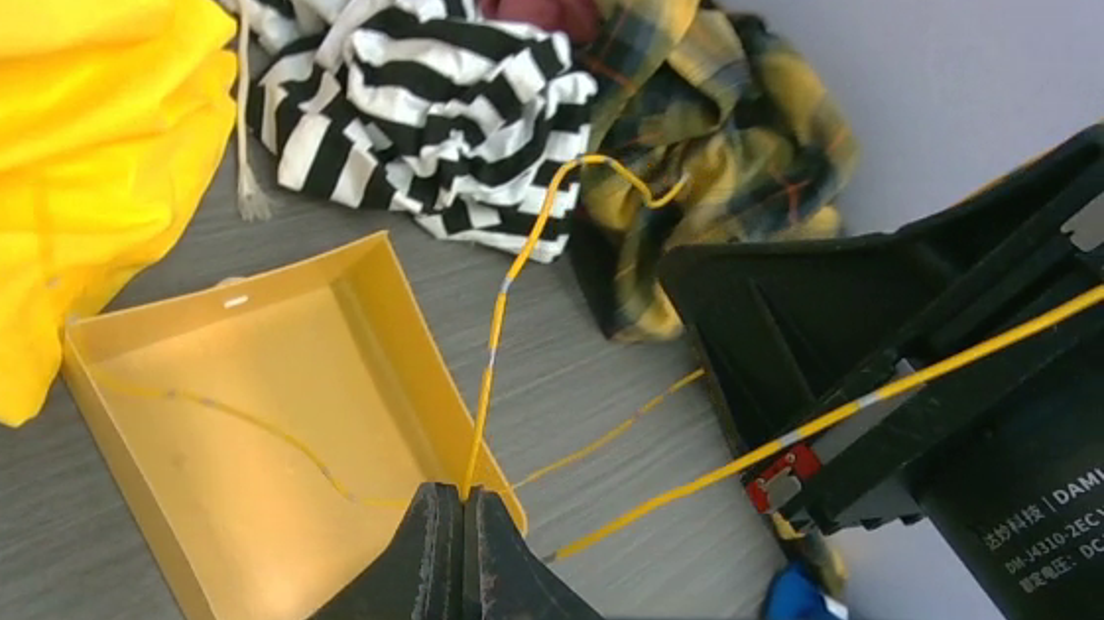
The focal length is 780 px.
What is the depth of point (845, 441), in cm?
17.0
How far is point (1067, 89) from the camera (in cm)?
46.5
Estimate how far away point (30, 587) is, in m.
0.365
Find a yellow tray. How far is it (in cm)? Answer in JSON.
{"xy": [319, 345], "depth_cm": 47.9}
